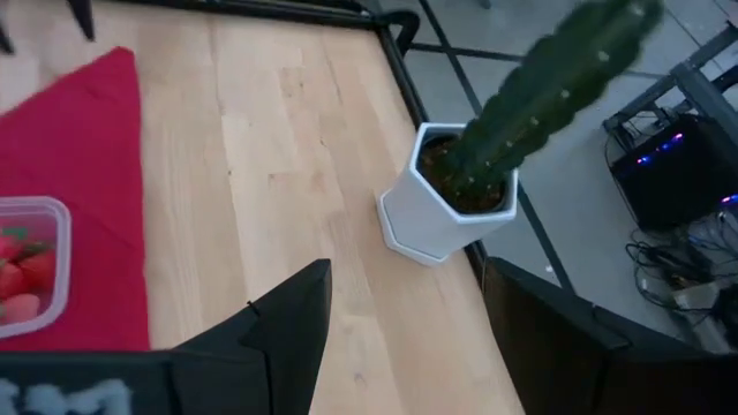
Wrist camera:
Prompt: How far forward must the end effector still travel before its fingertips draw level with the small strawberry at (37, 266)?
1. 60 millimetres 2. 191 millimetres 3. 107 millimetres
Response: 2

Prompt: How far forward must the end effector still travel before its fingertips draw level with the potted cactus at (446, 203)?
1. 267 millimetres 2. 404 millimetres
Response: 1

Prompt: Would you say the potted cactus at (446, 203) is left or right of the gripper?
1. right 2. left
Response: 1

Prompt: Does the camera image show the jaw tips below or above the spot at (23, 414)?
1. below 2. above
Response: 2

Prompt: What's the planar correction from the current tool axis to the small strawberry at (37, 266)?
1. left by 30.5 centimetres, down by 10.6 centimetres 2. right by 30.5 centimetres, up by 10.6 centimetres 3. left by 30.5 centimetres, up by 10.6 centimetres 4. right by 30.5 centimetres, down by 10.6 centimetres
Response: 1

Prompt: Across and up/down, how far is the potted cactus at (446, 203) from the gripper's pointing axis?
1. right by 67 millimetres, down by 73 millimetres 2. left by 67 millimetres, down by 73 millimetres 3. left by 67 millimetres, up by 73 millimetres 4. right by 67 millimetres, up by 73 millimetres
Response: 1

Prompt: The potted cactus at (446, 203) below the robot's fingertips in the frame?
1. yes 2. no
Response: 2

